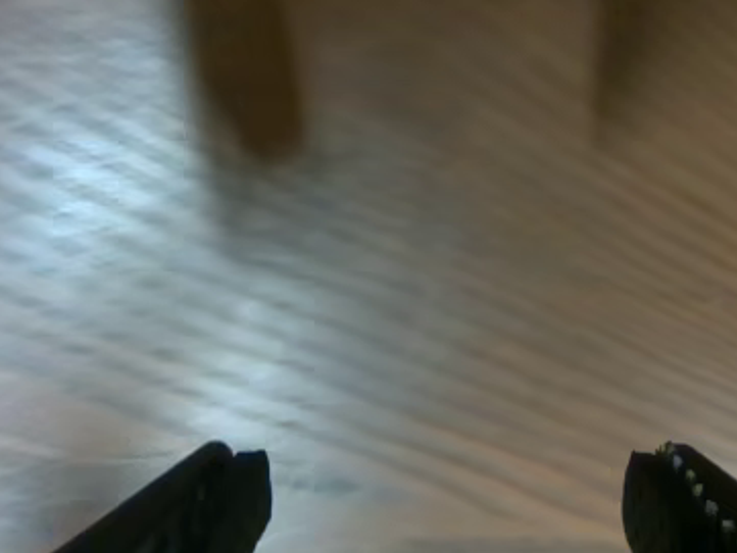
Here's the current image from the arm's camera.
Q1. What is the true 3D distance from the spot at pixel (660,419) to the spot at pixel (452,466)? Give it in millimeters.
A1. Estimated: 56 mm.

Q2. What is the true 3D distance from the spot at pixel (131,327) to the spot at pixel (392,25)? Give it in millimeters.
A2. Estimated: 77 mm.

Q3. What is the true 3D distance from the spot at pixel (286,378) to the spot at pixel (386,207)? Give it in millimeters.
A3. Estimated: 45 mm.

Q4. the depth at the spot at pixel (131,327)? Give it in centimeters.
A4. About 13.7 cm from the camera.

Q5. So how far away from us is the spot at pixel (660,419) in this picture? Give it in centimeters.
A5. Maybe 16.8 cm.

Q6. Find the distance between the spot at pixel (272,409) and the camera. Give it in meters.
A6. Roughly 0.151 m from the viewpoint.

